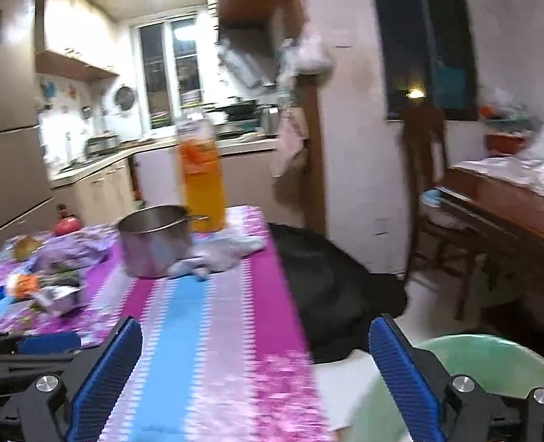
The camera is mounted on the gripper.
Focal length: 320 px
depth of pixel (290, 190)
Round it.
1.8 m
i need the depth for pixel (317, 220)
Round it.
1.7 m
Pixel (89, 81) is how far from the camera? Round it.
2.9 m
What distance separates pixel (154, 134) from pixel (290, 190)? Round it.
2.4 m
